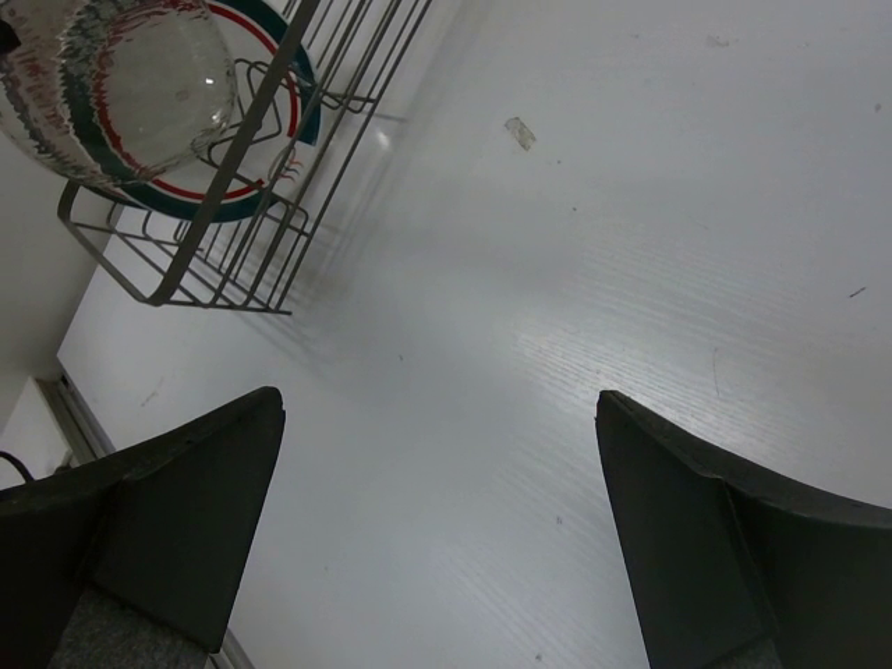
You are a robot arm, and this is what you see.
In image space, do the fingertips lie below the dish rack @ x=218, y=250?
Yes.
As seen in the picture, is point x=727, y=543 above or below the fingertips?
Point x=727, y=543 appears below the fingertips in the picture.
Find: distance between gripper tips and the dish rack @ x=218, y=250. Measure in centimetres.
Estimated at 43.2 cm.
